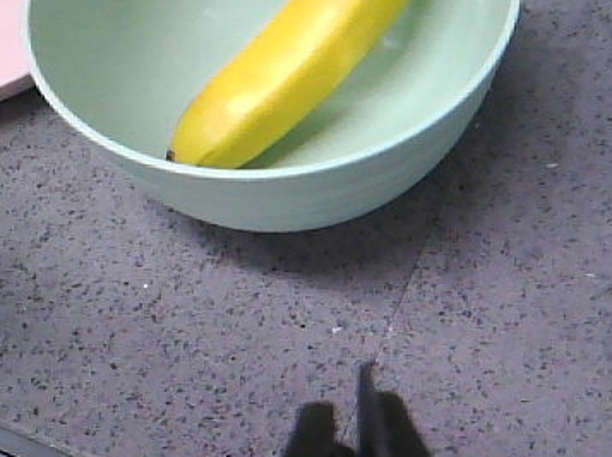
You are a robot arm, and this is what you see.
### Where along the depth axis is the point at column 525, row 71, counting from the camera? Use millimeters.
424

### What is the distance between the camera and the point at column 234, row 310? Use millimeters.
365

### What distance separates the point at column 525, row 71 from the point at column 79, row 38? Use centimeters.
21.5

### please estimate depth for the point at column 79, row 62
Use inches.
14.2

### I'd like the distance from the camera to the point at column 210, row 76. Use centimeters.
42.2

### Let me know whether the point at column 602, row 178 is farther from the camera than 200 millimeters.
Yep

